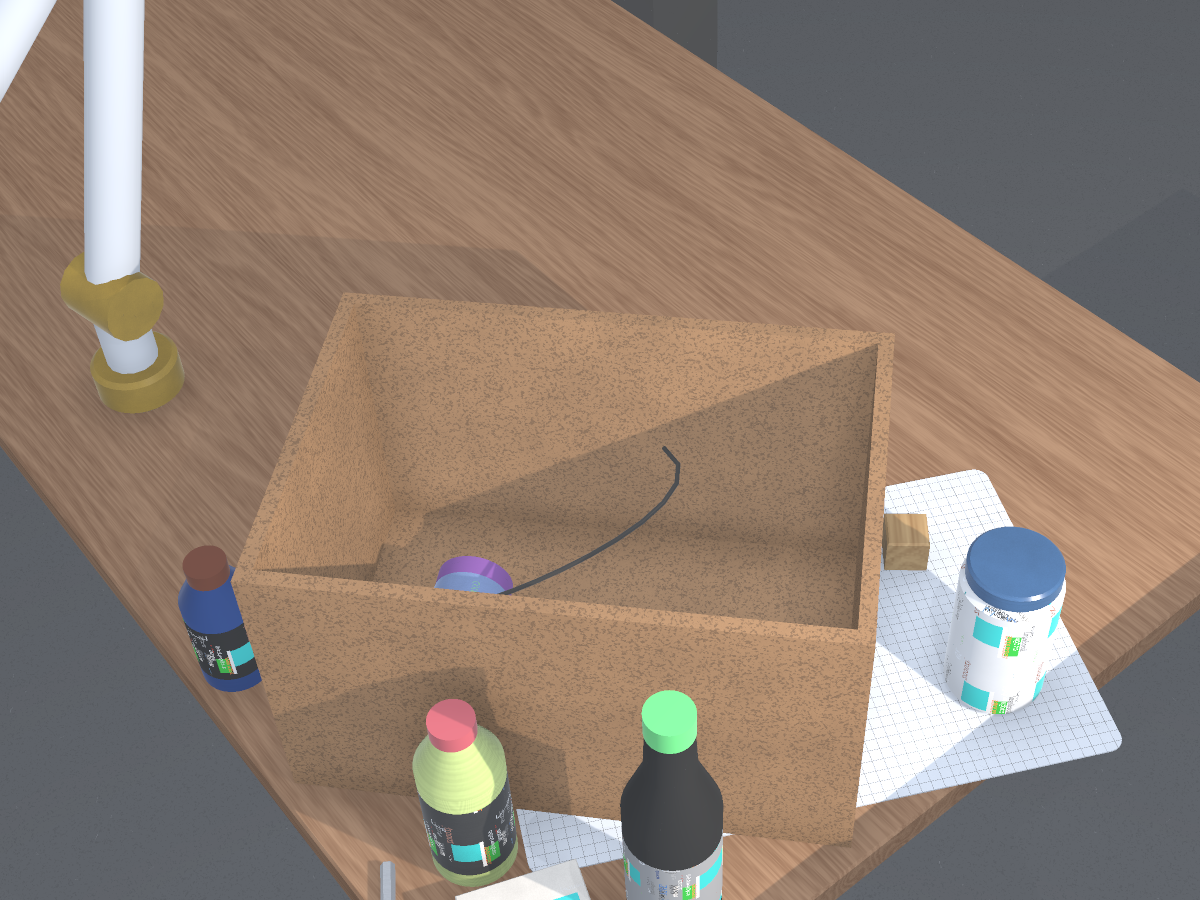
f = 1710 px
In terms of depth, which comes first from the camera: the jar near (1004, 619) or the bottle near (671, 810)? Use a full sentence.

Looking at the jar near (1004, 619) and the bottle near (671, 810), what sits nearer the lens is the bottle.

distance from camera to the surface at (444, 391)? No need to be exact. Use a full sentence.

Along the camera's viewing axis, the surface at (444, 391) is 1.2 meters out.

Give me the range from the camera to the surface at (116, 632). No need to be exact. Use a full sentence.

The range from the camera to the surface at (116, 632) is 2.1 meters.

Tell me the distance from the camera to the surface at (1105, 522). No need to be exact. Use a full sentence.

Relative to the camera, the surface at (1105, 522) sits at a depth of 1.3 meters.

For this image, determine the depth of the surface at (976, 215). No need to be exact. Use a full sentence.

Seen from the camera, the surface at (976, 215) lies at a depth of 2.5 meters.

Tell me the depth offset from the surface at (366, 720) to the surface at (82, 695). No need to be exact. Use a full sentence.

Along the optical axis, the surface at (82, 695) is offset behind the surface at (366, 720) by 0.9 meters.

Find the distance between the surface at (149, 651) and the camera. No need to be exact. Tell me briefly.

The scene depth at the surface at (149, 651) is 2.0 meters.

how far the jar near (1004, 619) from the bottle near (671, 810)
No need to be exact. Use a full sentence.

From the jar near (1004, 619) to the bottle near (671, 810) it is 0.3 meters.

